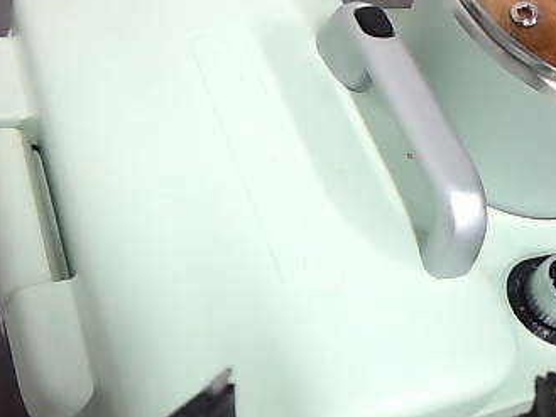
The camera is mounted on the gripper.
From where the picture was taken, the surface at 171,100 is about 0.348m away.
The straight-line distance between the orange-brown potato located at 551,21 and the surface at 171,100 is 0.186m.
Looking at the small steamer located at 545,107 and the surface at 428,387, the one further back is the small steamer located at 545,107.
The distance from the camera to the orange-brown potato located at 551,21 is 0.364m.
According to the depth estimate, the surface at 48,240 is 0.311m from the camera.
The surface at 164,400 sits 0.268m from the camera.
